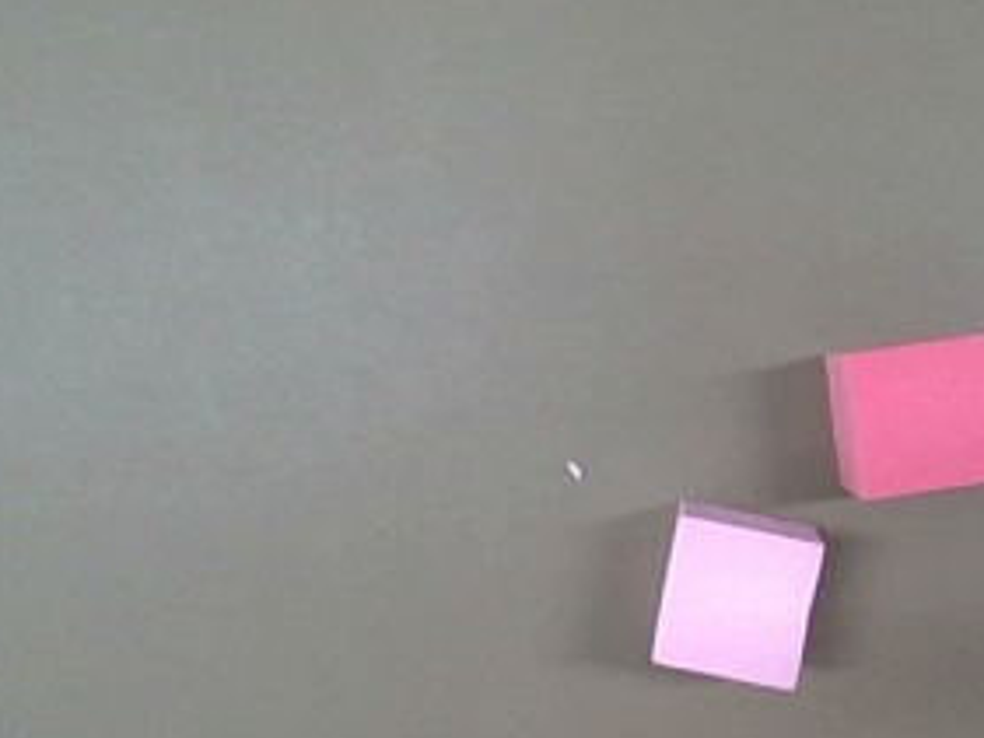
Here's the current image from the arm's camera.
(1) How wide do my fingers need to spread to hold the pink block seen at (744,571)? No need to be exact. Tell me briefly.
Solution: Approximately 58 millimeters.
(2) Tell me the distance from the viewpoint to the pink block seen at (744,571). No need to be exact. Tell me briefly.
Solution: Close to 553 millimeters.
